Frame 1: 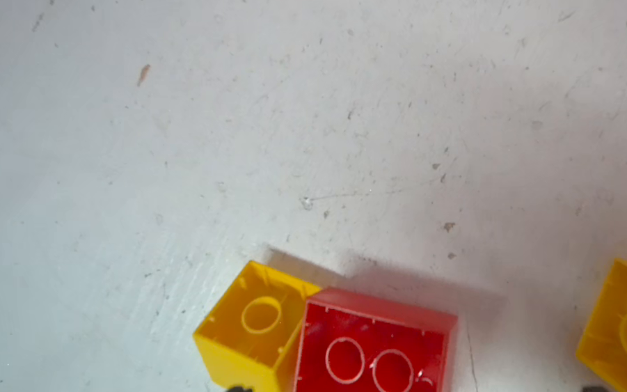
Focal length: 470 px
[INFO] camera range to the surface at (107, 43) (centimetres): 23.0
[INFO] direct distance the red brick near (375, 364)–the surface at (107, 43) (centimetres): 17.9
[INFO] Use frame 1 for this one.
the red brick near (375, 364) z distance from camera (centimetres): 14.9
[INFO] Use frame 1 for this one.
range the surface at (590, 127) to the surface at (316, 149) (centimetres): 10.0
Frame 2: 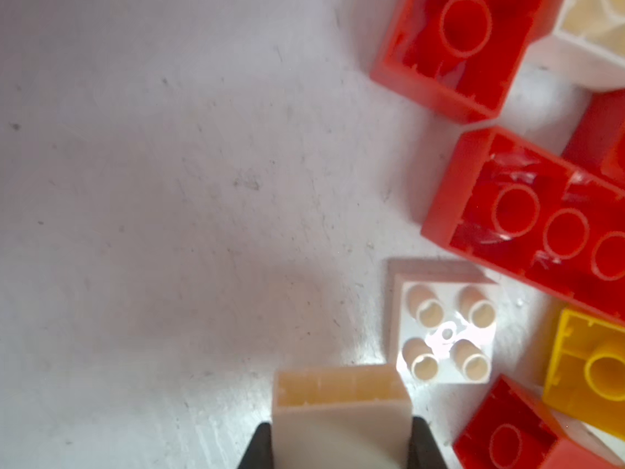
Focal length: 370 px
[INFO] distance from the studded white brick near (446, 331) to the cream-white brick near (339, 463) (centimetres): 5.2
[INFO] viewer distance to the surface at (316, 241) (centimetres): 11.7
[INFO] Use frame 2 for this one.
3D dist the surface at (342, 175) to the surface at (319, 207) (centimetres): 1.2
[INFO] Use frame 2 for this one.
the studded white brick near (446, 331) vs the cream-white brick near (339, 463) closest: cream-white brick
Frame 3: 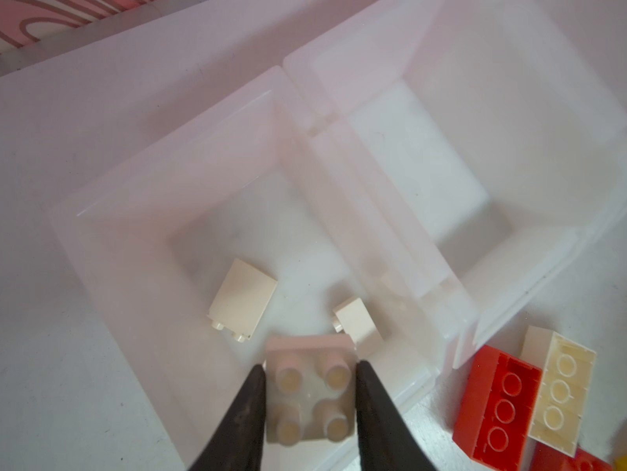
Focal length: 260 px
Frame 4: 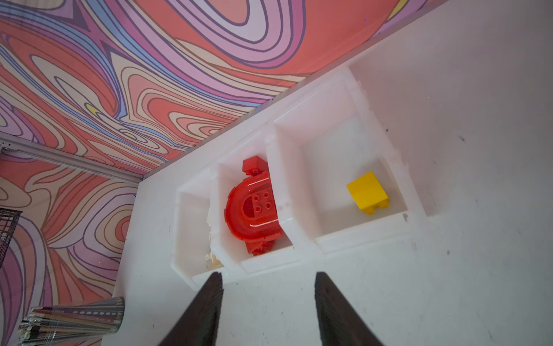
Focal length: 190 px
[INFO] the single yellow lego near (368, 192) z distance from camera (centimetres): 21.8
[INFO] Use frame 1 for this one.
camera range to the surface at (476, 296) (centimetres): 15.5
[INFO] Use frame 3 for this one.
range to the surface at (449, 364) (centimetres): 15.0
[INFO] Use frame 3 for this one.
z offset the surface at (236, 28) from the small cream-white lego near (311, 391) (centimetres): 12.9
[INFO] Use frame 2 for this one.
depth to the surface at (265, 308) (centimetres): 12.0
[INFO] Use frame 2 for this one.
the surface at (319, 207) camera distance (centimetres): 11.5
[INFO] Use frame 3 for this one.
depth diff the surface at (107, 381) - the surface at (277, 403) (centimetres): 9.0
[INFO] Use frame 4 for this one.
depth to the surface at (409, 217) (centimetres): 17.7
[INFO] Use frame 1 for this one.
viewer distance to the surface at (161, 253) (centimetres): 21.5
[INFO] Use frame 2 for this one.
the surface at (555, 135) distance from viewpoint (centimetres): 11.5
